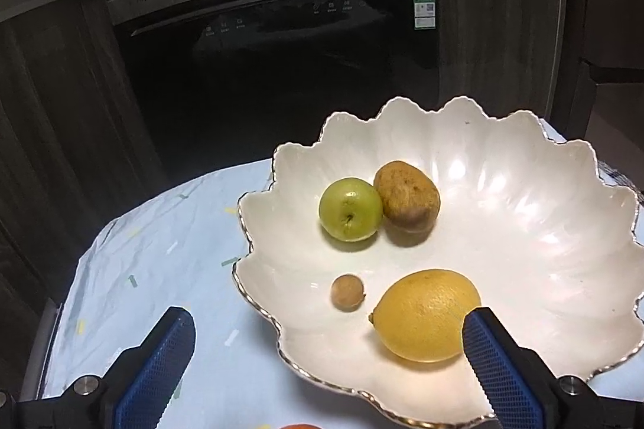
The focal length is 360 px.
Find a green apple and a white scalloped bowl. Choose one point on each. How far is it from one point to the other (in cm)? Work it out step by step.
Green apple: pixel (350, 209), depth ≈ 25.9 cm
White scalloped bowl: pixel (557, 236), depth ≈ 25.3 cm
Difference in the image plane ≈ 17.2 cm
Depth difference = 25.9 − 25.3 = 0.6 cm
Distance = √(difference in the image plane² + depth difference²) = √(17.2² + 0.6²) = 17.2 cm
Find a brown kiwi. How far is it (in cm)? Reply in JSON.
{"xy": [406, 197], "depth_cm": 26.9}
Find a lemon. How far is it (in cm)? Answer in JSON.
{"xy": [426, 314], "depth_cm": 17.7}
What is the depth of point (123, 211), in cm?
58.3
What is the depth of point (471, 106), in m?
0.313
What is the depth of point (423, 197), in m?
0.269
